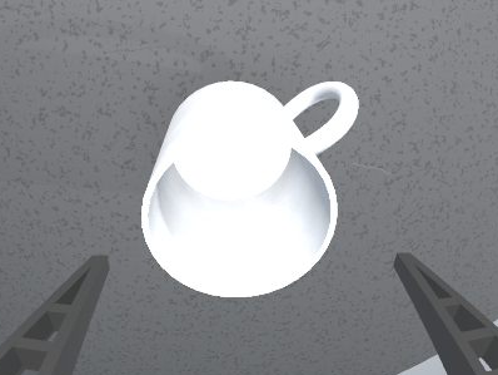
Sideways distance, fingertips to point x=73, y=230?
Roughly 13.5 cm left.
Determine the axial distance between the fingertips and the mug.
I'd say 15.1 cm.
What's the along-axis gap between the gripper tips and point x=73, y=230?
Point x=73, y=230: 15.3 cm.
Is the robot's tool lined up with the mug, allowing 2.8 cm of error? Answer yes or no.
no
